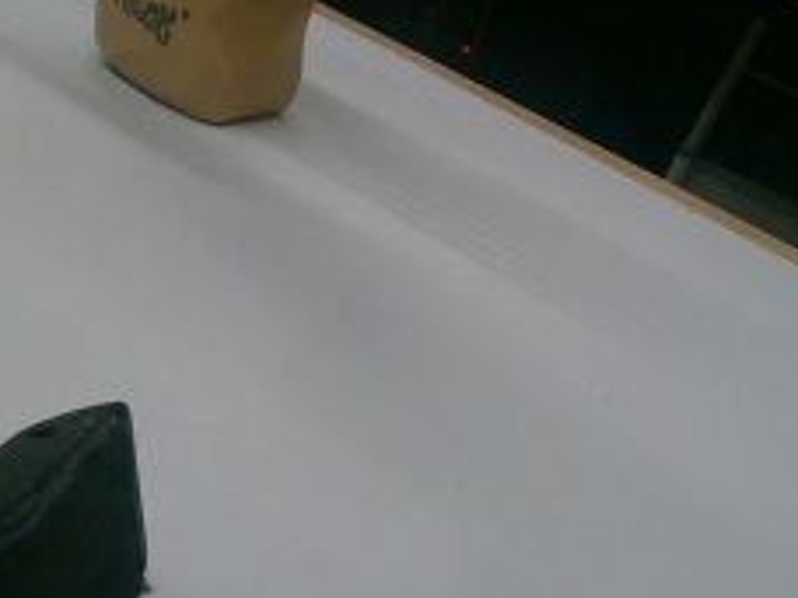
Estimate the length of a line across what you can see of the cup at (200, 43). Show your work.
Physical span ≈ 8.2 cm
Endpoints: (99, 43), (302, 43)
Span in the image = 302 − 99 = 203 px
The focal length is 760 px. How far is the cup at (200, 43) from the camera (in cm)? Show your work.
Distance = focal length × physical span ÷ span in the image = 760 × 8.2 ÷ 203 = 30.7 cm
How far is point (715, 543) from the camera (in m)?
0.202
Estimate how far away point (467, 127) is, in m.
0.407
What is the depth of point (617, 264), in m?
0.327
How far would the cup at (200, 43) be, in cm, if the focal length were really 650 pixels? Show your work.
Distance = focal length × physical span ÷ span in the image = 650 × 8.2 ÷ 203 = 26.3 cm
